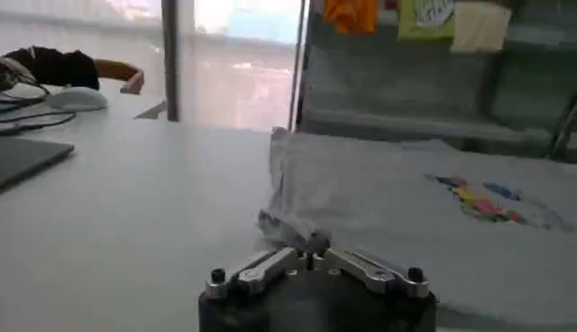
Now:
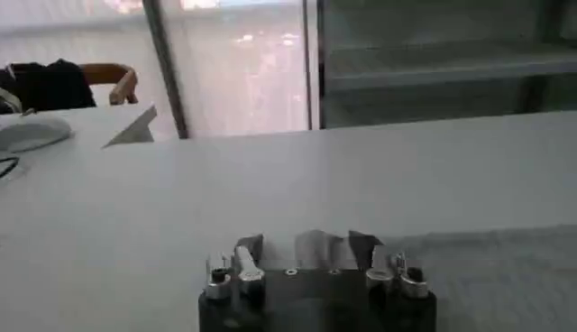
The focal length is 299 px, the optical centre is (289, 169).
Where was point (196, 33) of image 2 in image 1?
[202, 53]
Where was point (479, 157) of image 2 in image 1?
[377, 161]
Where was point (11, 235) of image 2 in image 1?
[84, 152]
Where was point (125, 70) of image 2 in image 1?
[135, 71]
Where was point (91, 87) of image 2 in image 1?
[100, 80]
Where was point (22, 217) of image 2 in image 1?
[87, 145]
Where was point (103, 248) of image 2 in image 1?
[143, 165]
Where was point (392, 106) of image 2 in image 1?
hidden
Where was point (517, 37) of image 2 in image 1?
[461, 106]
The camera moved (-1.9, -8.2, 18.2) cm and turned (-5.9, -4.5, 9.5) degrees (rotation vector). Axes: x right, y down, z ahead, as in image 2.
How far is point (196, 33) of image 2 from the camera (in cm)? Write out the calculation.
In image 1: (202, 53)
Lens distortion: small
Without the rotation = (202, 53) rotated by (5.9, 4.5, -9.5) degrees = (203, 34)
Shift in x = 203 - 196 = 7 px, too small to triangulate
Depth ≈ 140.8 cm
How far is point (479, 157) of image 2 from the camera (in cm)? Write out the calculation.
In image 1: (377, 161)
Lens distortion: small
Without the rotation = (377, 161) rotated by (5.9, 4.5, -9.5) degrees = (399, 112)
Shift in x = 399 - 479 = -80 px
Pixels from centre = 399 - 289 = 110 px
Depth = (focal length · move right - pixels from centre · move ahead) / shift = (299 · (-1.9) - 110 · 18.2) / (-80) = (-568.1 - 2002) / (-80) = -2570.1 / (-80) = 32.1 cm
